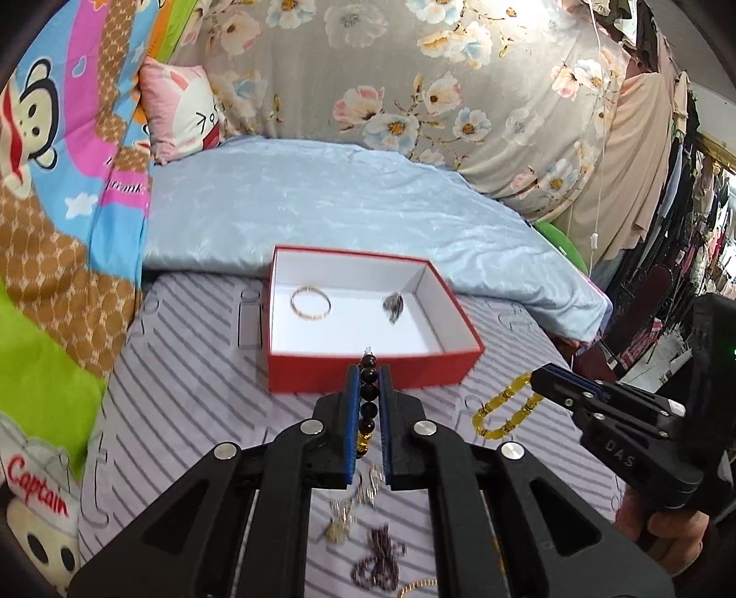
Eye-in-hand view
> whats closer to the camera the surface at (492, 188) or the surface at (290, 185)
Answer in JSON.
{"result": "surface at (290, 185)"}
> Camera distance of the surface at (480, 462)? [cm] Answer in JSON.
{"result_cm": 6.3}
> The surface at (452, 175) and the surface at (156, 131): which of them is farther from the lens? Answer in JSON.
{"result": "surface at (452, 175)"}
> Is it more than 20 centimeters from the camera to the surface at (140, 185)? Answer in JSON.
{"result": true}
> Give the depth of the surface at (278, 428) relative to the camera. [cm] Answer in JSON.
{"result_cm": 23.4}
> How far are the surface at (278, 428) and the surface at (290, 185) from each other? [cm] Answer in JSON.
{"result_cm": 55.3}
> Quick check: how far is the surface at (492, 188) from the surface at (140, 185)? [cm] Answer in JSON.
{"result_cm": 130.7}
